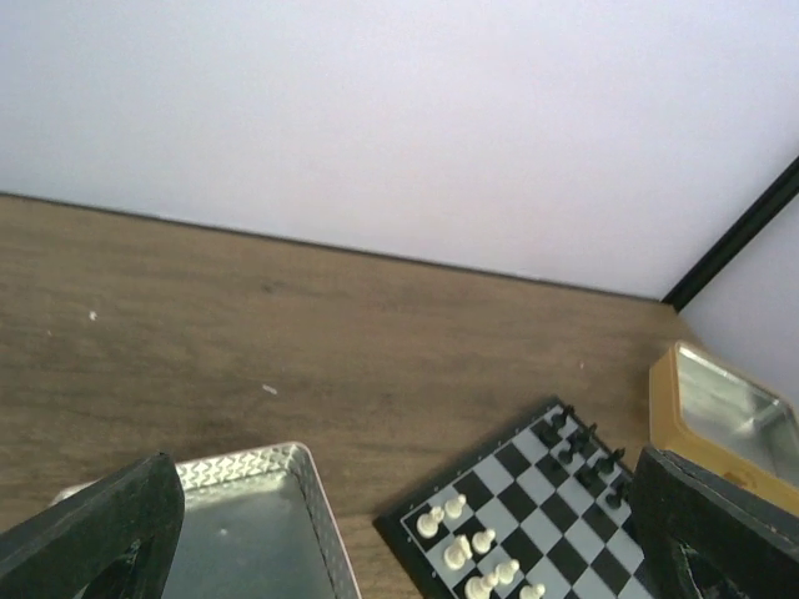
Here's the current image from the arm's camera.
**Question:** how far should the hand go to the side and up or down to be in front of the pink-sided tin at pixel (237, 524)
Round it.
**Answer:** Left: 13 cm, then down: 24 cm.

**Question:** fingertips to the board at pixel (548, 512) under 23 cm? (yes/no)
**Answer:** No.

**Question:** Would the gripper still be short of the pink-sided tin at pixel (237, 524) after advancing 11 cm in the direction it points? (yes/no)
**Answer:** Yes.

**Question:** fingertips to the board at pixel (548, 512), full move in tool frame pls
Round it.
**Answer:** Right: 14 cm, then down: 30 cm, then forward: 26 cm.

